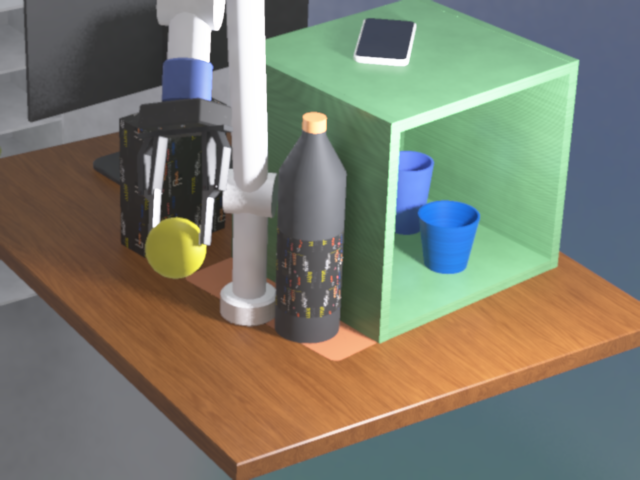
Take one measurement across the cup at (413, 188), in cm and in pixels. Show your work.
Real size ~ 12.1 cm
Edge pixels: (411, 234), (416, 152)
Apparent size = sqrt((416 - 411)**2 + (234 - 152)**2) = 82 px
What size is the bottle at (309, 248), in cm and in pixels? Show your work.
Real size ~ 31.7 cm
Edge pixels: (307, 343), (314, 113)
Apparent size = sqrt((314 - 307)**2 + (343 - 113)**2) = 230 px
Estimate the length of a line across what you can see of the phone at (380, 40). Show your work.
Real size ~ 7.3 cm
Edge pixels: (358, 39), (411, 43)
Apparent size = sqrt((411 - 358)**2 + (43 - 39)**2) = 53 px
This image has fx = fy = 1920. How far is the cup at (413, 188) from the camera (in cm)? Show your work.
Distance = focal length * real size / apparent size = 1920 * 12.1 / 82 = 283.3 cm
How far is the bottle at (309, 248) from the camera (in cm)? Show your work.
Distance = focal length * real size / apparent size = 1920 * 31.7 / 230 = 264.6 cm
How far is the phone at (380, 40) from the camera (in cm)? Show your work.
Distance = focal length * real size / apparent size = 1920 * 7.3 / 53 = 264.5 cm
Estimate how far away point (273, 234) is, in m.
2.685
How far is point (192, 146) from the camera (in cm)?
275.1
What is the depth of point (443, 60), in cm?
262.3
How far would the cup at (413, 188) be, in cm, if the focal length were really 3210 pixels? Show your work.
Distance = focal length * real size / apparent size = 3210 * 12.1 / 82 = 473.7 cm
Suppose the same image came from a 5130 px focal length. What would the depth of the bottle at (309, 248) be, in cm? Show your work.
Distance = focal length * real size / apparent size = 5130 * 31.7 / 230 = 707.0 cm
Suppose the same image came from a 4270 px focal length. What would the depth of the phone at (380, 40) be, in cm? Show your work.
Distance = focal length * real size / apparent size = 4270 * 7.3 / 53 = 588.1 cm
